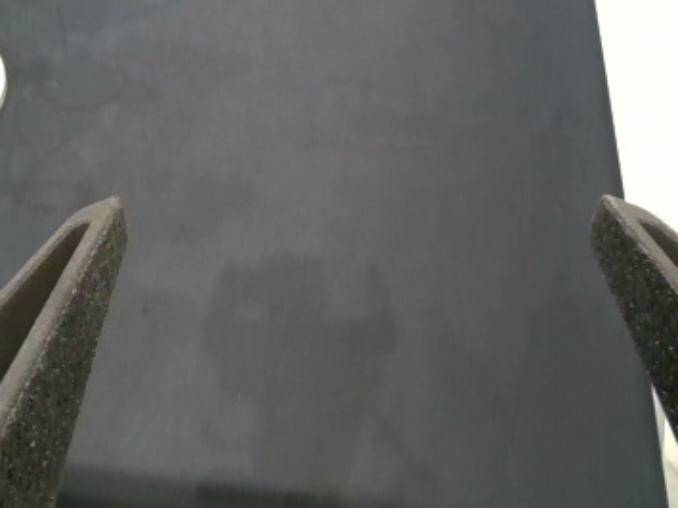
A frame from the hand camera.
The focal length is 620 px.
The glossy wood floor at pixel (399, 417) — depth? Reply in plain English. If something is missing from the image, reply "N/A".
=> N/A
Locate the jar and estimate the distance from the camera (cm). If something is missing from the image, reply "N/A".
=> N/A
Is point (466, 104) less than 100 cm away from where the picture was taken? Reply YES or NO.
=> YES
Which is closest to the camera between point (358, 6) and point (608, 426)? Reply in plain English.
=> Point (608, 426), I think.
